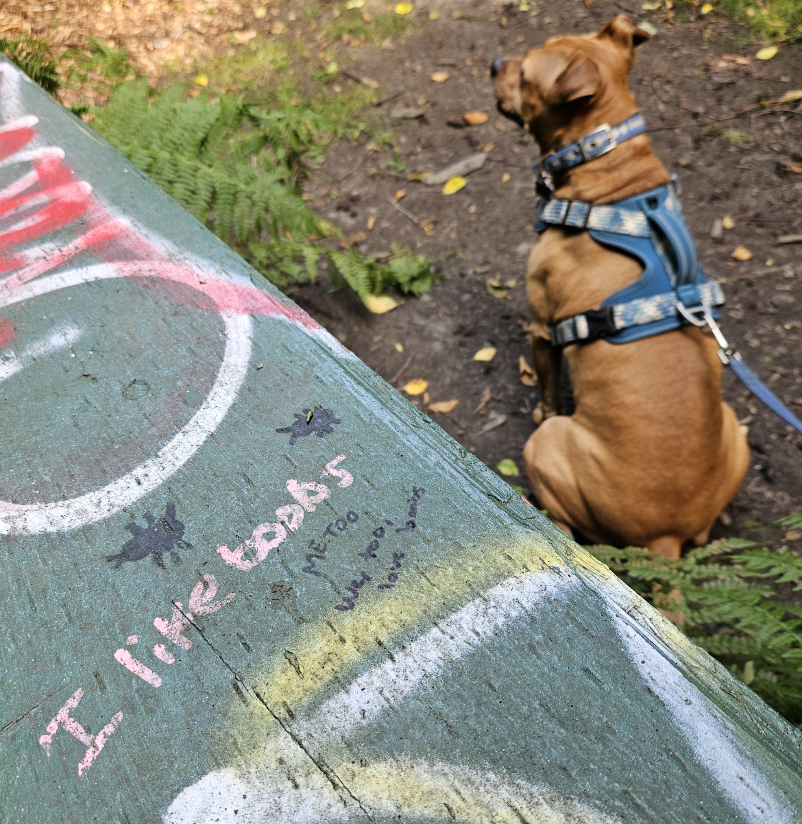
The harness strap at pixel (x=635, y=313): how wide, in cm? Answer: ~2.3cm
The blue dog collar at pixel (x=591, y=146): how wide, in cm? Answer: ~2.6cm
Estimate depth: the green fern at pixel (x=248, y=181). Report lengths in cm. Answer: ~87.6cm
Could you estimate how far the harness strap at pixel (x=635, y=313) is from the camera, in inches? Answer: ~29.8in
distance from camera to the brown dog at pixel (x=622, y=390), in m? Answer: ~0.756m
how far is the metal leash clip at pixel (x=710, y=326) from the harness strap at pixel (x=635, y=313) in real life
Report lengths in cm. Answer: ~6.7cm
